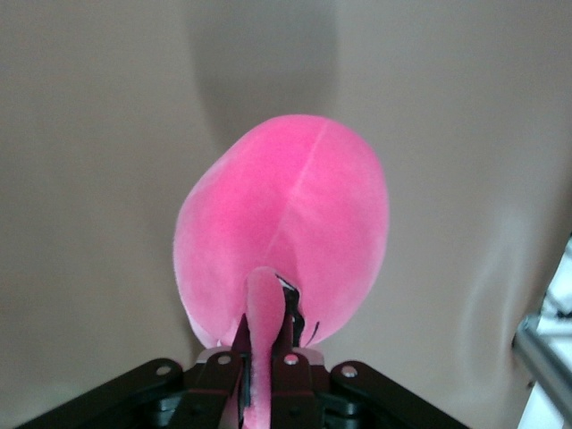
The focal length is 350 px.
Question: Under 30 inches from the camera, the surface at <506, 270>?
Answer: yes

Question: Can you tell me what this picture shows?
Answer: A robot gripper is in front of a rounded pink plush object, with a plain greyish surface behind it.

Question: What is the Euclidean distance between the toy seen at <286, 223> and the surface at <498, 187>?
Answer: ~14.8 inches

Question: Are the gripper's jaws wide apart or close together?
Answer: Close together

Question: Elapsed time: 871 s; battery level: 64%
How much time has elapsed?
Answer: The elapsed time is 871 s.

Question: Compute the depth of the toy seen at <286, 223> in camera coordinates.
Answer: ~6.4 inches

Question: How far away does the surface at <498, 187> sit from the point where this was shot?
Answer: ~16.8 inches

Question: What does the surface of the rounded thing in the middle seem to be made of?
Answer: Soft, fuzzy plush fabric

